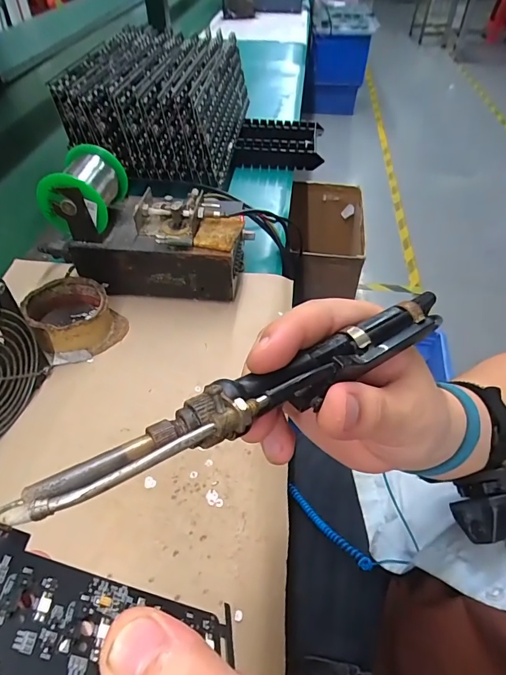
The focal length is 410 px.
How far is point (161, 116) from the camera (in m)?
0.66
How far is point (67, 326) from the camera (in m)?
0.42
